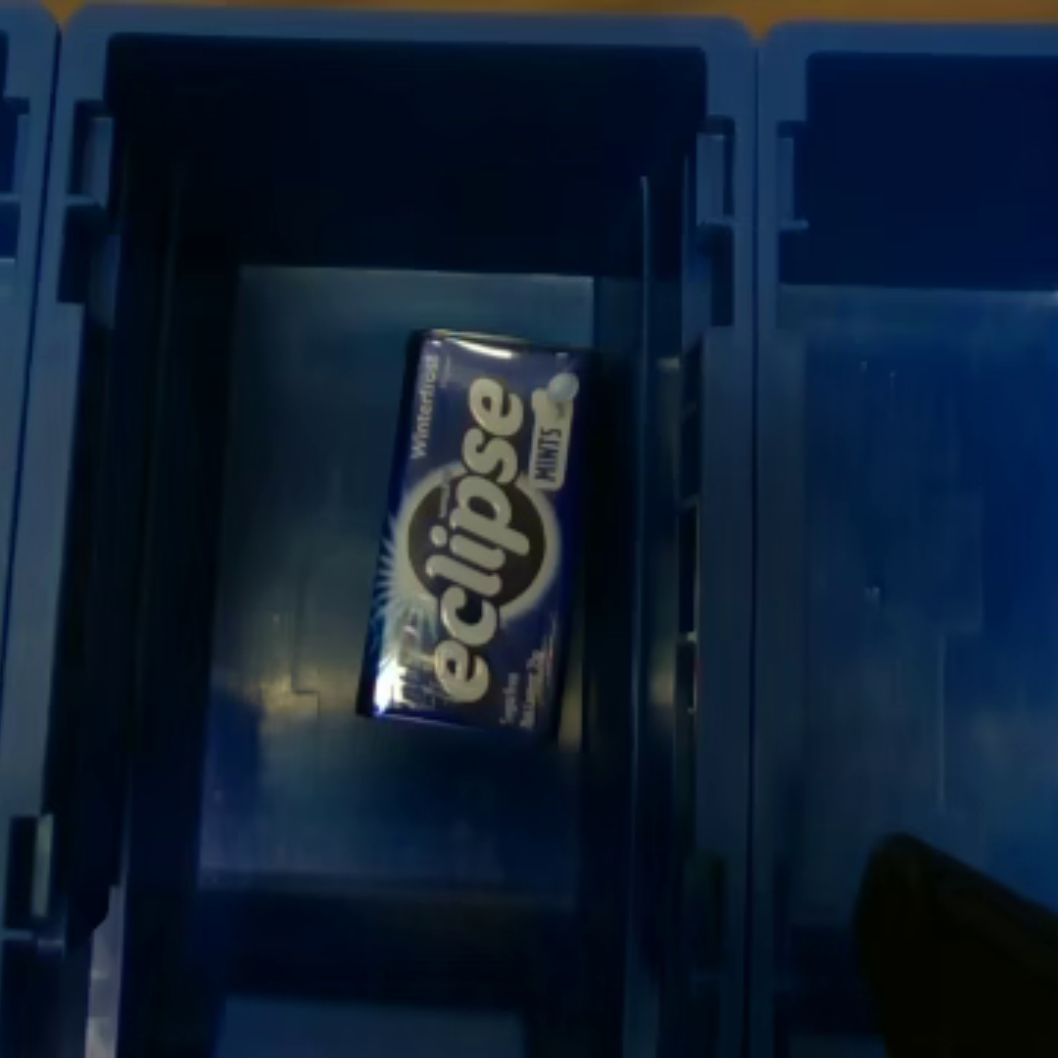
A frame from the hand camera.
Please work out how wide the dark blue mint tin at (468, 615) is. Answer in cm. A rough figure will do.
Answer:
4cm, roughly.
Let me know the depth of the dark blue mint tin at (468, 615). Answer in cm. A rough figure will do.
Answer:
I'd say 18cm.
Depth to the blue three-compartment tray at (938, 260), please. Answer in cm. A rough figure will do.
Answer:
Somewhere near 19cm.
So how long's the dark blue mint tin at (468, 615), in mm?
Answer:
75mm, roughly.
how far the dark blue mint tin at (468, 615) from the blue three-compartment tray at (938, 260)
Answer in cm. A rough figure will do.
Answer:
Approximately 12cm.
